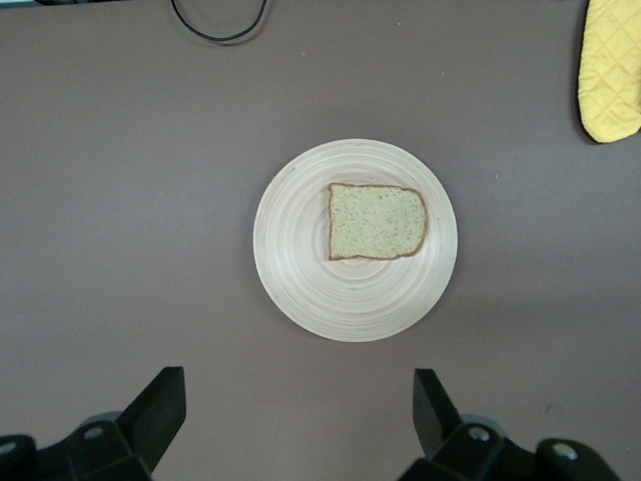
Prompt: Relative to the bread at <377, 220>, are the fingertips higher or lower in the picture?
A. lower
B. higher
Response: A

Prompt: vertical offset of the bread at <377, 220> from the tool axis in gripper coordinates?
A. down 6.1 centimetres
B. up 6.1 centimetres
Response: B

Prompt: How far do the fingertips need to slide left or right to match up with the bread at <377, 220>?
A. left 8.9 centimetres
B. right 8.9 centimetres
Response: B

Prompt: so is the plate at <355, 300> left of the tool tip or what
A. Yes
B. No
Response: B

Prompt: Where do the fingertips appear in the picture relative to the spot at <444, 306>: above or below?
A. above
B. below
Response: B

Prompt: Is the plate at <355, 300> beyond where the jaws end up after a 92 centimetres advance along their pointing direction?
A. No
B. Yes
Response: A

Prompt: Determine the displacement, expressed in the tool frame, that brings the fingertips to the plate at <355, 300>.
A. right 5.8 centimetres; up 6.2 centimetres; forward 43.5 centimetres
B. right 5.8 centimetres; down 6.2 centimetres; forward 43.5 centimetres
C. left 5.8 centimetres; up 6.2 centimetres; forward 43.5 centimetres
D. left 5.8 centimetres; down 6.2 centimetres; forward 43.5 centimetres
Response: B

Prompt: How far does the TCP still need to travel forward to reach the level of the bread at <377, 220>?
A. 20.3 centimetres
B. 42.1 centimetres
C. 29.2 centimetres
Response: B

